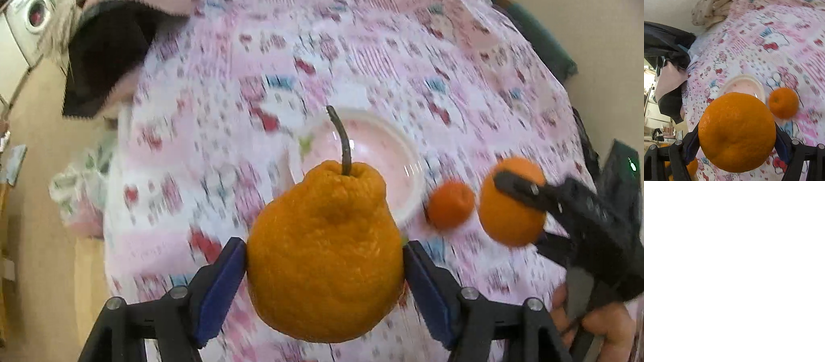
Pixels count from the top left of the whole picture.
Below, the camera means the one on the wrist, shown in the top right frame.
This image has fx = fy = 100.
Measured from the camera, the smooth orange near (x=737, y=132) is 7.5 centimetres away.
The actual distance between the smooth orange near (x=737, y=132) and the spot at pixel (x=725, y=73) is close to 38.3 centimetres.
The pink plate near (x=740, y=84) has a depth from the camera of 34.9 centimetres.
